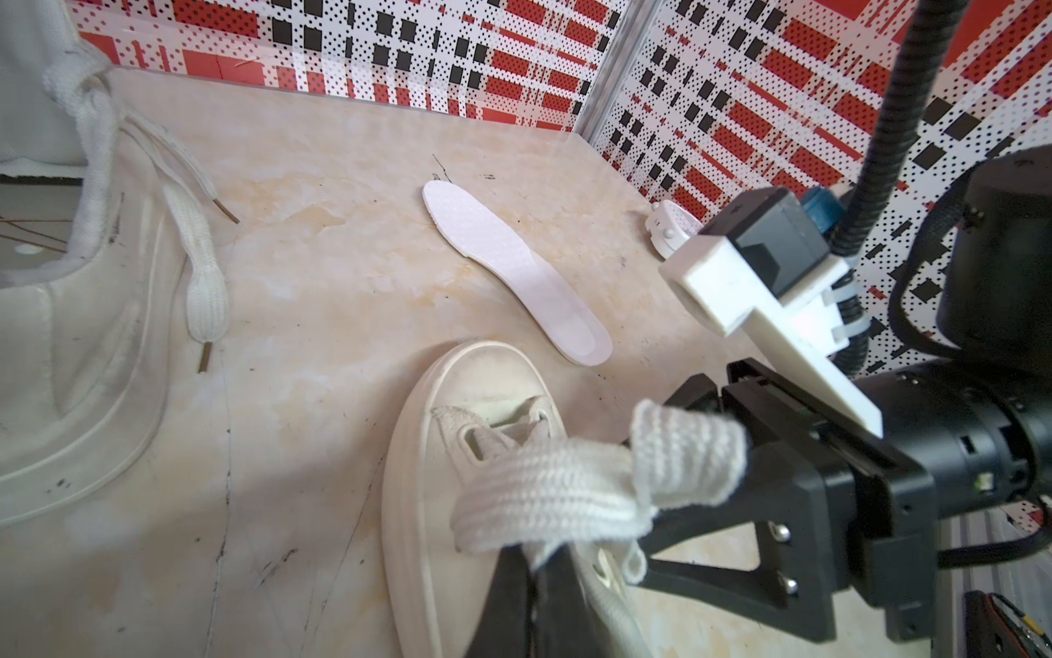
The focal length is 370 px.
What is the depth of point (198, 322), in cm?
20.9
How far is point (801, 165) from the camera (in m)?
0.516
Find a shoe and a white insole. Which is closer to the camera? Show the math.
Shoe: at (104, 158), depth ≈ 14.3 cm
White insole: at (480, 236), depth ≈ 36.3 cm
Comparison: 14.3 < 36.3
Answer: shoe
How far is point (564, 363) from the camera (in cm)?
31.1
